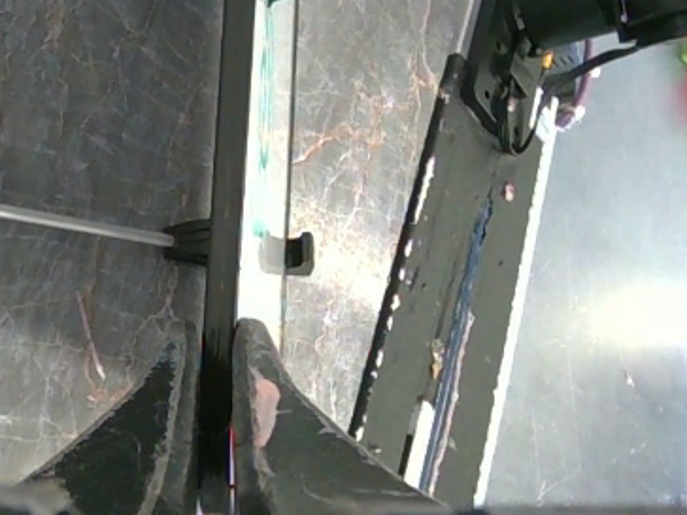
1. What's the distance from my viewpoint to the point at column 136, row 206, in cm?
31.7 cm
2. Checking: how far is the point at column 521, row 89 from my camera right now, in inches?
22.0 in
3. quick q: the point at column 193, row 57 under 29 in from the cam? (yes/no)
yes
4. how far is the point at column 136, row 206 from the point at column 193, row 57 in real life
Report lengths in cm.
7.4 cm
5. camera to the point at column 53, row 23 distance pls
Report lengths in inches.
11.4 in
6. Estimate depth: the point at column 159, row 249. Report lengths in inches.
12.8 in
